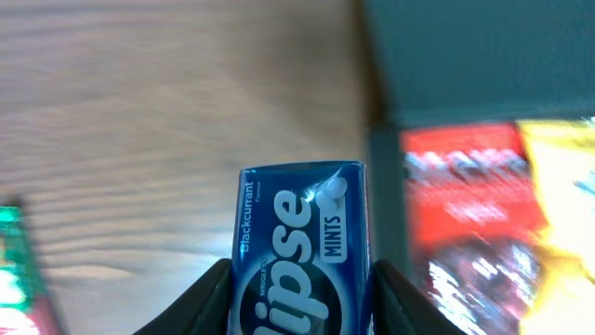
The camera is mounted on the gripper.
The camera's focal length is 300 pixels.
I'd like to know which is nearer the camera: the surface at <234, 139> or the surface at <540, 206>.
the surface at <540, 206>
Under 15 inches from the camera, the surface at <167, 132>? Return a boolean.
true
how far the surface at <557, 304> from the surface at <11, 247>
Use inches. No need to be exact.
about 15 inches
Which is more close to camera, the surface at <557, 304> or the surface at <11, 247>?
the surface at <557, 304>
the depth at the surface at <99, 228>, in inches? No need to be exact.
about 9 inches
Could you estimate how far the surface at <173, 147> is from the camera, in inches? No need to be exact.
about 9 inches
